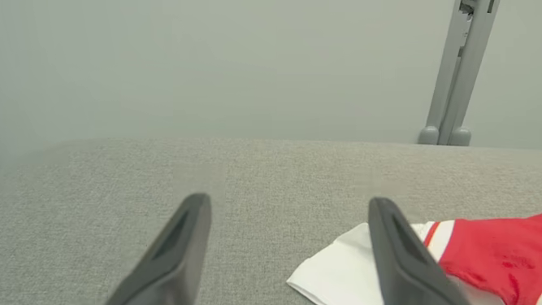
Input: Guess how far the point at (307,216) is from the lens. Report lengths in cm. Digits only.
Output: 31.6
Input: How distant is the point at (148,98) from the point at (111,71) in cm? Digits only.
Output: 8.3
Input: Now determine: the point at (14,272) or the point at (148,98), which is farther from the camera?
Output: point at (148,98)
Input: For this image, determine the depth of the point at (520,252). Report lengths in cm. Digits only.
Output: 23.2
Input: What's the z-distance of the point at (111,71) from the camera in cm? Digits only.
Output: 78.8
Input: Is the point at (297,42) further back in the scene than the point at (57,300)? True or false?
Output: True
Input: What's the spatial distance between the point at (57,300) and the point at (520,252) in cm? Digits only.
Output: 28.9
